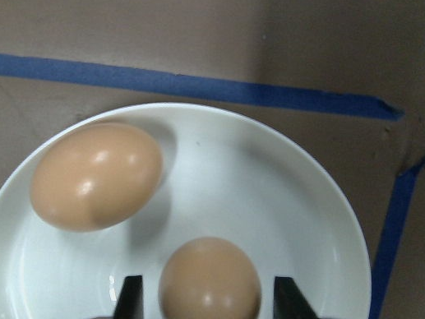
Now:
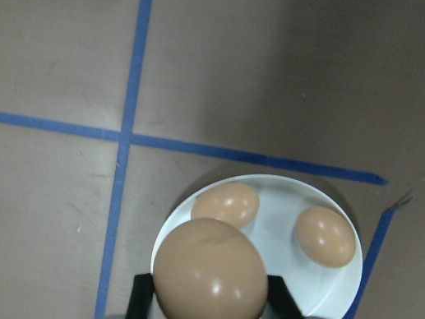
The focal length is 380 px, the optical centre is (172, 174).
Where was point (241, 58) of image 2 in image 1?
out of view
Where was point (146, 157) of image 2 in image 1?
out of view
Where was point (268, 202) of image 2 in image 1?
[185, 164]
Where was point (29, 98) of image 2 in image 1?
out of view
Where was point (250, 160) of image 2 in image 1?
[145, 86]
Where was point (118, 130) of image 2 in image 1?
out of view
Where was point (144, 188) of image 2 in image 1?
out of view
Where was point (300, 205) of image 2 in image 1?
[244, 166]
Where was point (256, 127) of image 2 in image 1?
[149, 19]
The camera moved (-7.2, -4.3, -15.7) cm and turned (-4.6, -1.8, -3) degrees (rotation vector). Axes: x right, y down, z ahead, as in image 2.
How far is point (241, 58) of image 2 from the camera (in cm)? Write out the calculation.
Same point in image 1: out of view, so can't triangulate
Estimated depth ≈ 30.7 cm
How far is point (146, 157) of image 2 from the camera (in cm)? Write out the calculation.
Same point in image 1: out of view, so can't triangulate
Estimated depth ≈ 33.4 cm
